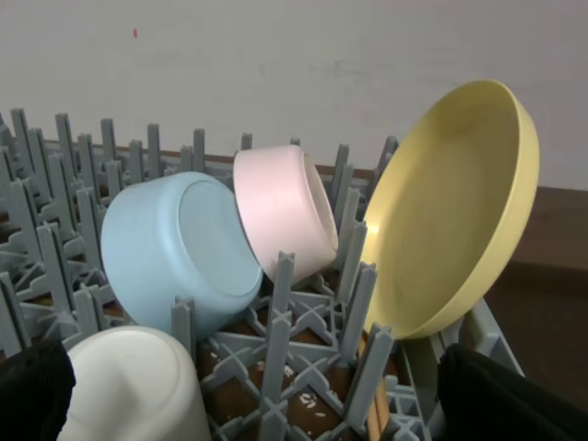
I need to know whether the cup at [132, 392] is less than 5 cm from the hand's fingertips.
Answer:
No
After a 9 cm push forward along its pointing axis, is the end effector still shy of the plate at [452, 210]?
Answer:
Yes
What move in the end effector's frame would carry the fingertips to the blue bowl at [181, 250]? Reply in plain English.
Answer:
In the end effector's frame, the offset from the fingertips to the blue bowl at [181, 250] is 4.1 cm to the left, 4.3 cm down and 12.6 cm forward.
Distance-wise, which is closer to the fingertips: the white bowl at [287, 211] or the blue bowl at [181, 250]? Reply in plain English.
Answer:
In the comparison of the white bowl at [287, 211] and the blue bowl at [181, 250], the gripper's nearest is the blue bowl.
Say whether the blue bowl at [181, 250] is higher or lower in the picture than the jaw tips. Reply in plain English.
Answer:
In the picture, the blue bowl at [181, 250] appears higher than the jaw tips.
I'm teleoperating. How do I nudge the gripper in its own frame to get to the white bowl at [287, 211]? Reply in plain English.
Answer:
In the gripper's frame, the offset from the fingertips to the white bowl at [287, 211] is 2.2 cm to the right, 4.4 cm down and 18.3 cm forward.
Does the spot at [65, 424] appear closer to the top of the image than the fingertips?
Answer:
No.
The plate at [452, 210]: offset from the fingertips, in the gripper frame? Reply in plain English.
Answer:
In the end effector's frame, the offset from the fingertips to the plate at [452, 210] is 13.5 cm to the right, 4.0 cm down and 17.6 cm forward.
